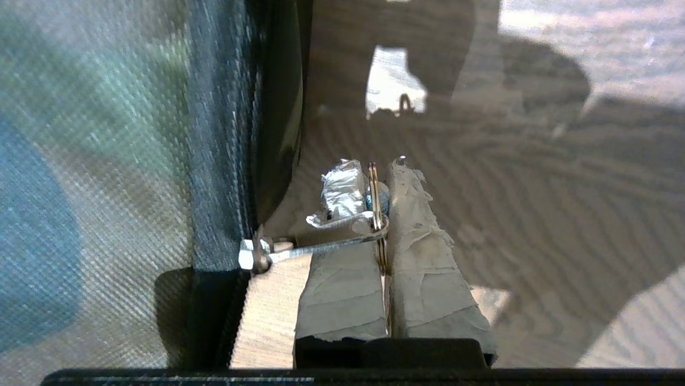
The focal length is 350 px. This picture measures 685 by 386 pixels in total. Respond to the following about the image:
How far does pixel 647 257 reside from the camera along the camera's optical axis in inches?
10.22

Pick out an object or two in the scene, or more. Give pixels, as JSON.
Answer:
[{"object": "metal ring", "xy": [377, 213]}]

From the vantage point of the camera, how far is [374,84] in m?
0.209

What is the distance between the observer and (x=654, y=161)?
22.5cm

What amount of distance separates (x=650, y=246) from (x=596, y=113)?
12.2cm

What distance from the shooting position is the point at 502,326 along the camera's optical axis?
29.4cm

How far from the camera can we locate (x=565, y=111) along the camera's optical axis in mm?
214

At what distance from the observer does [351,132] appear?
223 millimetres

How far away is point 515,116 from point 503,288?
140 mm

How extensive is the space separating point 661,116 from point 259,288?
0.999 ft

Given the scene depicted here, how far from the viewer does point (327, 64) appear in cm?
20.6

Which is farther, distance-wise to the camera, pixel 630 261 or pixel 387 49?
pixel 630 261

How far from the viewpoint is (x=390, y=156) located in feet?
0.753

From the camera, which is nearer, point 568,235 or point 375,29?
point 375,29

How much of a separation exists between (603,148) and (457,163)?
3.75 inches

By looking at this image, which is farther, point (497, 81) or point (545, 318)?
point (545, 318)

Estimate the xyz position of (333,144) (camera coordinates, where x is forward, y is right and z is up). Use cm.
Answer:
(22.8, -0.6, 3.3)

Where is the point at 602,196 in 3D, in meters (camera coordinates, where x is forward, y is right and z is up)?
(0.240, 0.182, -0.001)
